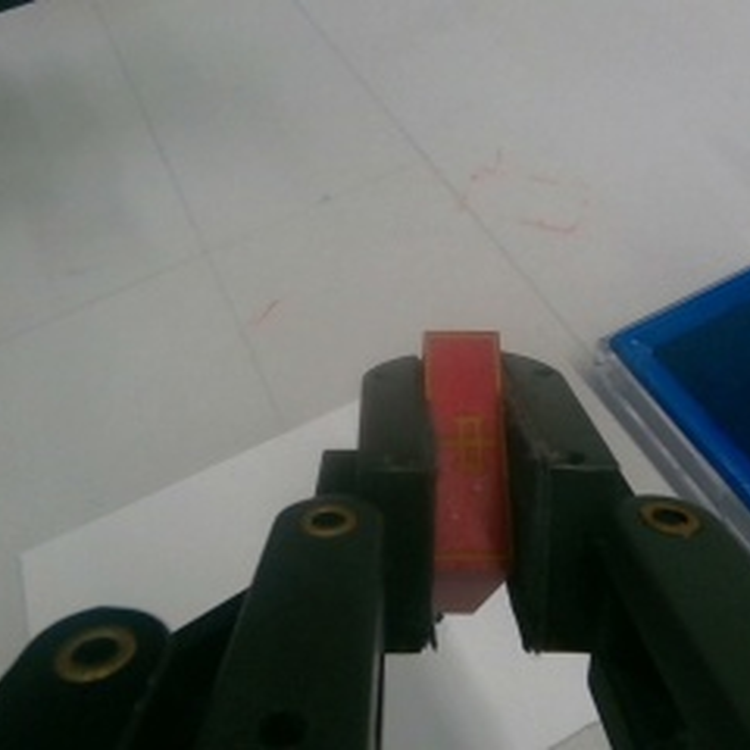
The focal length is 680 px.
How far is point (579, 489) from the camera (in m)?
0.07
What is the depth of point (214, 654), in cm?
6.5
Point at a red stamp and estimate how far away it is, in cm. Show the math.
Position in the image: (464, 454)
Edges: (461, 334), (475, 608)
Apparent size = sqrt((475 - 461)^2 + (608 - 334)^2) = 274 px
Actual size ≈ 4.0 cm
Distance from the camera = focal length * actual size / apparent size = 680 * 4.0 / 274 = 9.9 cm
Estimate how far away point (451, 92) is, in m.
0.28
